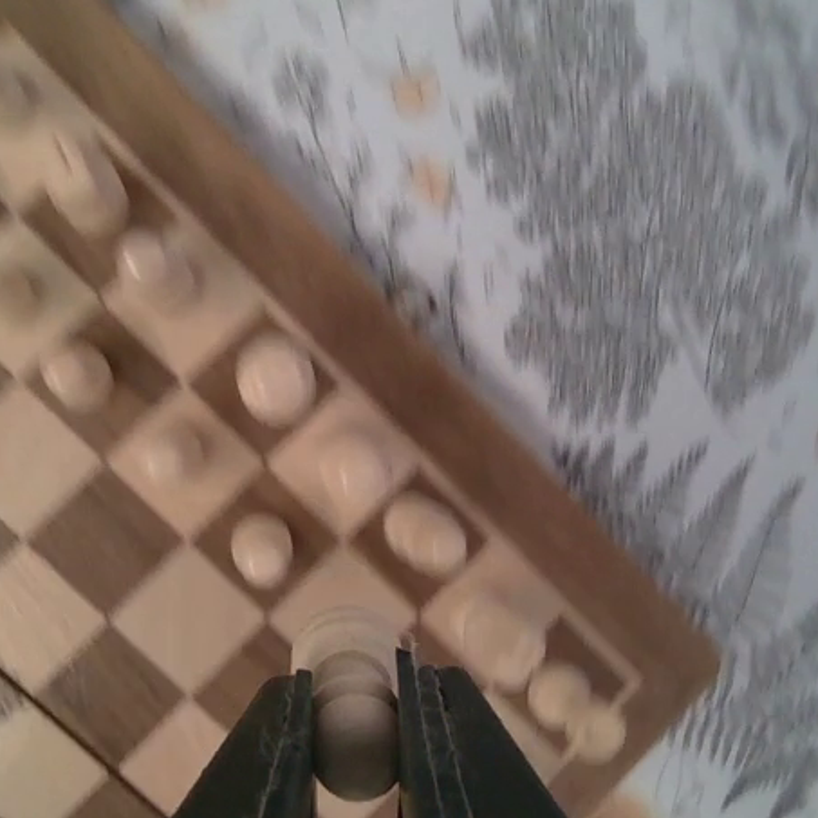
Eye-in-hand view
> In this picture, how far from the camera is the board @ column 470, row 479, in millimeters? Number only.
220
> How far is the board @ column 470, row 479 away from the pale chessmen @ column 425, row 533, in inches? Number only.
0.9
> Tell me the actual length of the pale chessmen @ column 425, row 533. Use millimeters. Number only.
26
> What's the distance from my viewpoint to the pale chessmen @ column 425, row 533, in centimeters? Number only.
21.0
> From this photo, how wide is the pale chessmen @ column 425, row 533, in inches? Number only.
0.7
